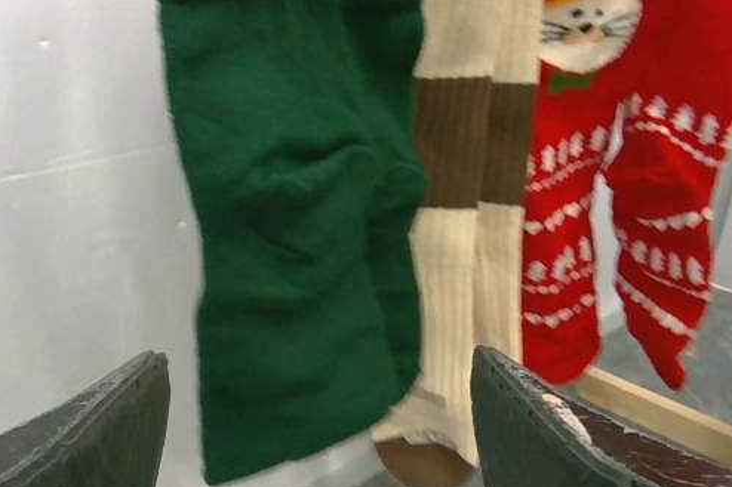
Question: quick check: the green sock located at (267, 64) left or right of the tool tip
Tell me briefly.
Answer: Left, no doubt.

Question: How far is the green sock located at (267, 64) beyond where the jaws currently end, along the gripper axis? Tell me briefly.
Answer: Approximately 8.7 centimeters.

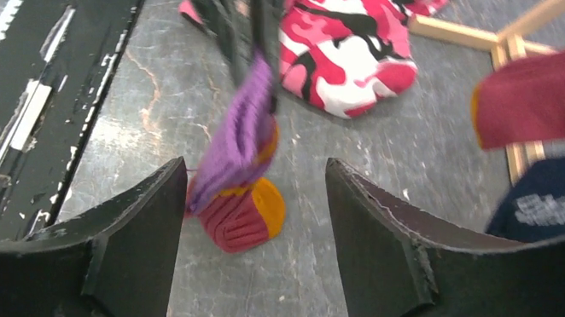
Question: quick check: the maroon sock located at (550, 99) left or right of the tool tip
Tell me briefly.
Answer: Right, no doubt.

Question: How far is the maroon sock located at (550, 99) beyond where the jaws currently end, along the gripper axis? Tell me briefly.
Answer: Approximately 8.4 centimeters.

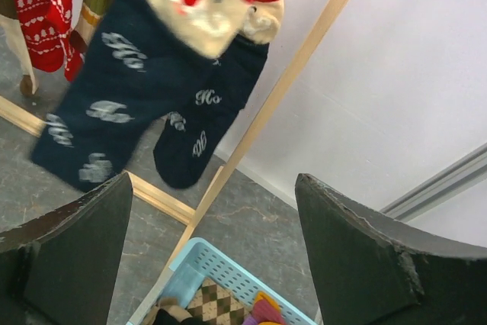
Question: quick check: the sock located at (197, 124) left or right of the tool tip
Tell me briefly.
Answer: Left, no doubt.

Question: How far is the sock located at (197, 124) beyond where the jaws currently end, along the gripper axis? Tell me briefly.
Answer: Approximately 14.8 centimeters.

